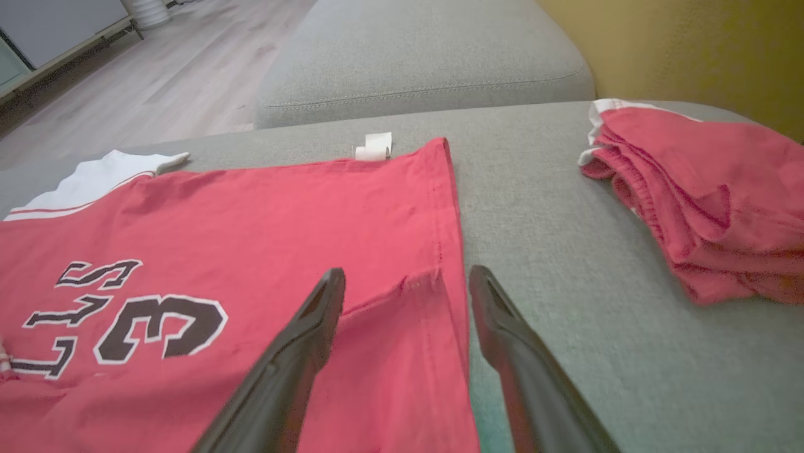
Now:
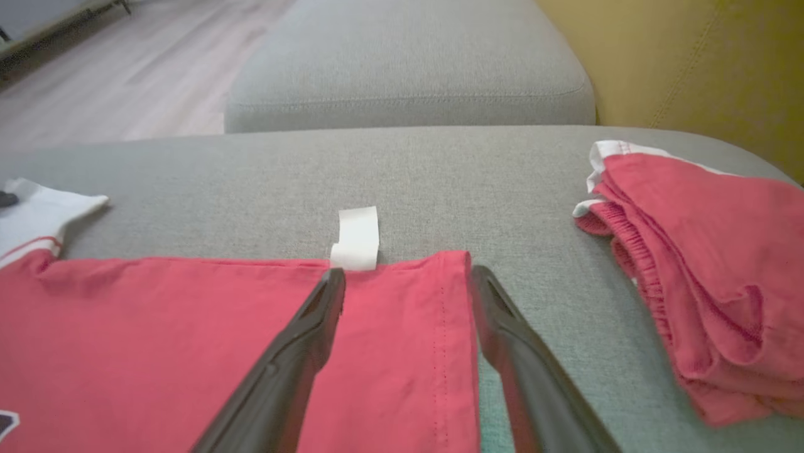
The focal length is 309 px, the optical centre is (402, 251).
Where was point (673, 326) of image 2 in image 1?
[664, 228]
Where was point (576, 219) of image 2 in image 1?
[582, 168]
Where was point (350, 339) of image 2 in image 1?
[403, 263]
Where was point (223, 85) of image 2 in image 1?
[238, 99]
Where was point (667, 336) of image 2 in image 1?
[660, 237]
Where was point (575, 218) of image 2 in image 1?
[580, 166]
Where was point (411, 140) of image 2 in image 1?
[432, 120]
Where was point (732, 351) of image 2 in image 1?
[710, 234]
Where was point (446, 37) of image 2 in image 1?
[453, 34]
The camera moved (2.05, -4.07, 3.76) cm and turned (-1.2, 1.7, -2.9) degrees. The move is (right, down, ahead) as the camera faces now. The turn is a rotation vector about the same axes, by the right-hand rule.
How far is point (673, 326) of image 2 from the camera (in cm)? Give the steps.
Match in image 1: (664, 228)
Lens distortion: too large to triangulate
Estimated depth ≈ 12.6 cm
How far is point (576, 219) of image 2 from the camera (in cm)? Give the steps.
Match in image 1: (582, 168)
Lens distortion: small
Without the rotation = (582, 168) rotated by (1.2, -1.7, 2.9) degrees = (575, 171)
Shift in y = 171 - 219 = -48 px
Pixels from centre = 171 - 251 = -80 px
Depth = (focal length * move down - pixels from centre * move ahead) / shift = (309 * (-4.07) - (-80) * 3.76) / (-48) = (-1257.63 - (-300.8)) / (-48) = -956.83 / (-48) = 19.9 cm
